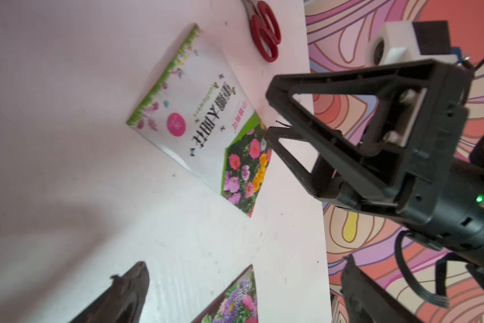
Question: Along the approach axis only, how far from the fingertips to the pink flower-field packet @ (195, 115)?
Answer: 9.5 centimetres

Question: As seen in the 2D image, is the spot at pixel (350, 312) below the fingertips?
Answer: yes

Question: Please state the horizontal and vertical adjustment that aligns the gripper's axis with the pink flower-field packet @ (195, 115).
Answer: left 3.8 centimetres, up 4.9 centimetres

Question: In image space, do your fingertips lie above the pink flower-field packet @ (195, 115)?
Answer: no

